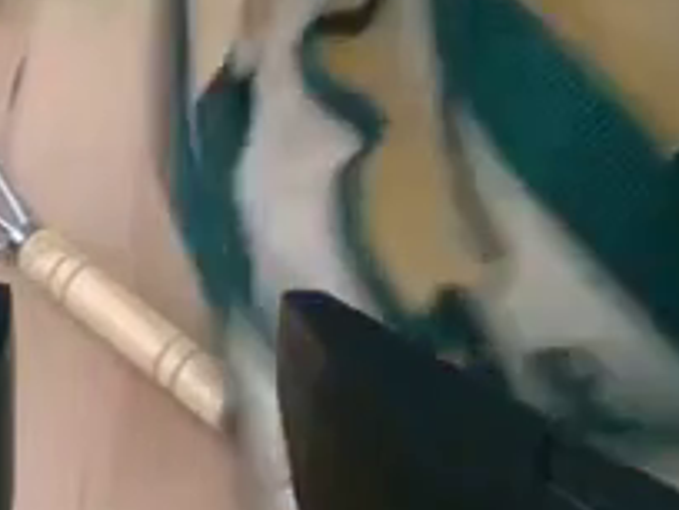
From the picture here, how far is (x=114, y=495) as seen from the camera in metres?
0.32

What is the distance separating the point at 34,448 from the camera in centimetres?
32.6

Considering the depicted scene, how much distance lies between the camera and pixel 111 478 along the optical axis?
12.63 inches

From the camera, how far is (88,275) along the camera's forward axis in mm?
350

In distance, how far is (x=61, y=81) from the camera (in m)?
0.40

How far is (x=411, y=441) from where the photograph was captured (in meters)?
0.08

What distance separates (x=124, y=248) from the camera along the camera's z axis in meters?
0.36

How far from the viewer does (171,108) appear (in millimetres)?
385

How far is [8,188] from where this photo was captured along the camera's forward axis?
37.1 cm
